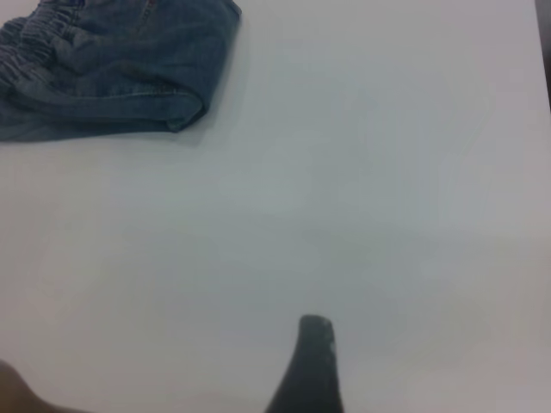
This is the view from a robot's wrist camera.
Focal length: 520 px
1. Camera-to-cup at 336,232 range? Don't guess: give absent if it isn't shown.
absent
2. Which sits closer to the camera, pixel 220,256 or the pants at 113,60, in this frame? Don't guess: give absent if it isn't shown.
pixel 220,256
